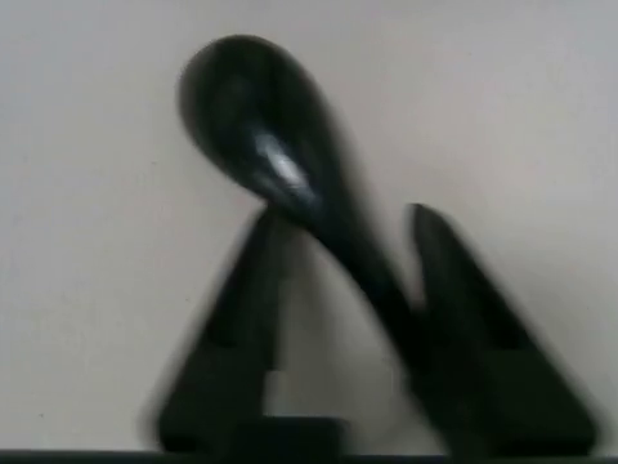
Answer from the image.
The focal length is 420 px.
From the viewpoint of this photo, the spot at pixel (345,316) is 5.8in away.
The depth of the spot at pixel (142,121) is 6.3in.
The straight-line distance between the spot at pixel (99,141) and the spot at pixel (115,49) is 1.5in.
Measured from the camera, the spot at pixel (99,141) is 6.3in away.
The estimated depth of the spot at pixel (88,159) from the camera is 6.2in.
The distance from the camera to the spot at pixel (133,351) comes out to 5.8in.
The range from the camera to the spot at pixel (115,49) is 6.5in.
